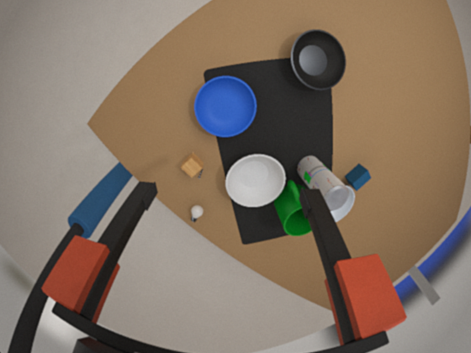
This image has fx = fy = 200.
- vertical aim offset for the bowl at pixel (318, 59), gripper frame (centimeters; use signs: + is down): -9.5
- lateral move to align with the bowl at pixel (224, 106) (centimeters; use signs: + is left): +2.6
- gripper-frame up/down to the bulb (centimeters; positive means down): +21.7
- the can vs the block at pixel (357, 176) nearest fingers: can
- the bowl at pixel (255, 180) side-to-side offset relative to the gripper (centimeters; count left as positive): -3.1
- fingertip move to the mug (centimeters; use signs: + is left and down and forward): [-9.8, +18.5, +19.1]
- end effector approach distance the bulb (centimeters): 20.6
